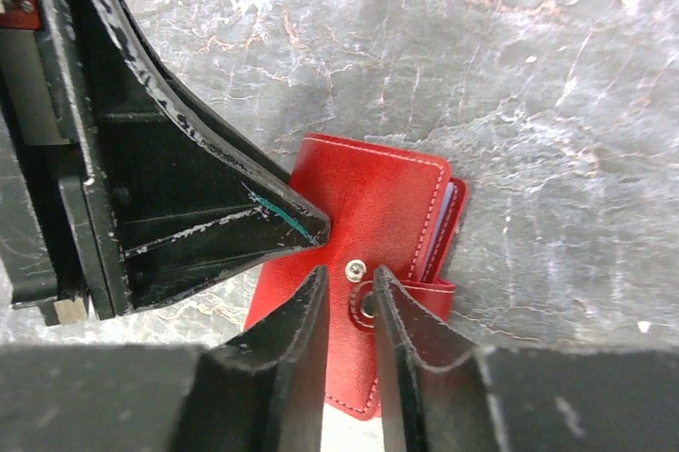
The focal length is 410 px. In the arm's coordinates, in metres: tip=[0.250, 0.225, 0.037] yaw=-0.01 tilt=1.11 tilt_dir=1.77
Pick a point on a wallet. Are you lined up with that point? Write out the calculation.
Wallet: at (389, 195)
Spot straight below the gripper: (364, 275)
Error right in the image ≈ 0.012 m
Error up in the image ≈ 0.031 m
Image right, in the arm's axes = (cos(yaw), sin(yaw)) = (cos(-0.01), sin(-0.01)) = (1.000, -0.010)
Image up, in the arm's axes = (-sin(yaw), cos(yaw)) = (0.010, 1.000)
Move = error right × image right + error up × image up = 0.012 × (1.000, -0.010) + 0.031 × (0.010, 1.000) = (0.012, 0.031) m
New position = tip + move = (0.250, 0.225) + (0.012, 0.031) = (0.262, 0.256) m
Length of the move = √(0.012² + 0.031²) = 0.033 m
Lined up (within 0.02 m)? 0.033 ≥ 0.02, so no
